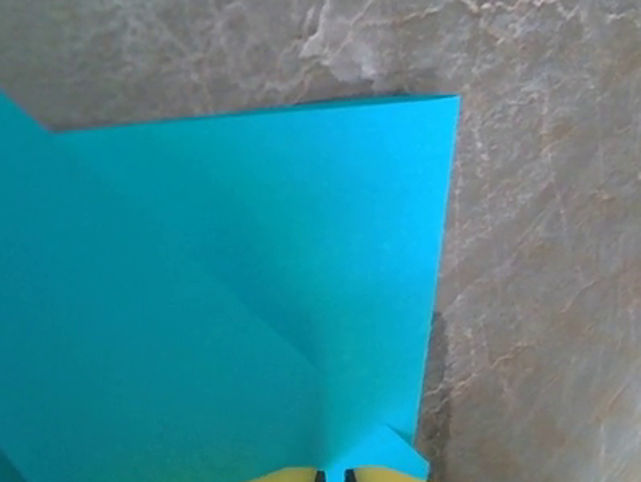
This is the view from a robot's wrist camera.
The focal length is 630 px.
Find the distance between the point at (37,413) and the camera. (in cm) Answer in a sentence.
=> The photo places the point at (37,413) at a depth of 6.3 cm.
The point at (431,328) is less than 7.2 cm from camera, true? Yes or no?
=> No.
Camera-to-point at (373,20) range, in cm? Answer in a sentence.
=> The depth at the point at (373,20) is 8.1 cm.
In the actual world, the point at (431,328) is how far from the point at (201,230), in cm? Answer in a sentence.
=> The estimated distance from the point at (201,230) to the point at (431,328) is 5.4 cm.
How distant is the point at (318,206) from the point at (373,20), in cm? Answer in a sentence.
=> A straight line from the point at (373,20) to the point at (318,206) would be 2.5 cm long.
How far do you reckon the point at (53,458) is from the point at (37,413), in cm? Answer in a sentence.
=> From the point at (53,458) to the point at (37,413) it is 0.6 cm.
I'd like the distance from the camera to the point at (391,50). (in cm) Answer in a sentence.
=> From the look of it, the point at (391,50) is 8.5 cm from the camera.
